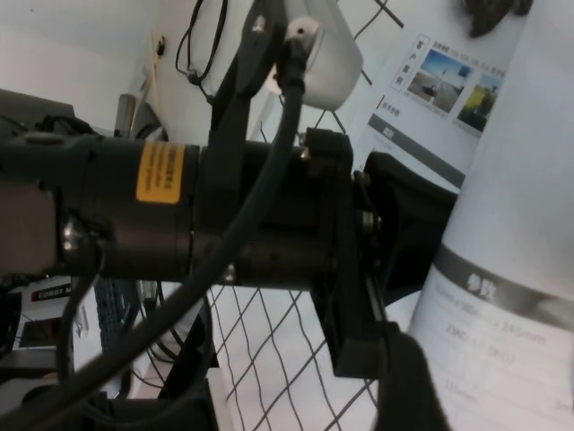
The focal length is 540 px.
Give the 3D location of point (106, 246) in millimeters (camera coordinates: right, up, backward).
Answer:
(-64, -7, -197)

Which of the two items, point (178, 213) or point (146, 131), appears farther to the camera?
point (146, 131)

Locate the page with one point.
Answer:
(511,297)

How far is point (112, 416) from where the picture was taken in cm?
44.7

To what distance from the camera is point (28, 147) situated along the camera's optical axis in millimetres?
196

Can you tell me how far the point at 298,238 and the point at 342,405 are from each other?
180mm

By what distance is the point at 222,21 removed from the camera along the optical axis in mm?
595

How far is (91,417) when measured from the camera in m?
0.437

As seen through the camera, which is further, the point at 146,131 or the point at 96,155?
the point at 146,131

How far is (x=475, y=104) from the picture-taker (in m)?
0.289

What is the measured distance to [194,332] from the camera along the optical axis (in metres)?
0.648

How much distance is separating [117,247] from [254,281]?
5.1 centimetres

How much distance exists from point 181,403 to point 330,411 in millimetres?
183

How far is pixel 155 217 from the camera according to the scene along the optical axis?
7.65 inches

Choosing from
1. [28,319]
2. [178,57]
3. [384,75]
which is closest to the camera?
[384,75]

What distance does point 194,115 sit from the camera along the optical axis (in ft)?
2.133

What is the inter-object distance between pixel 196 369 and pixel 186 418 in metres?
0.162

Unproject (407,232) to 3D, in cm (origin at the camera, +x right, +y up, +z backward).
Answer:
(5.0, -0.2, -22.3)
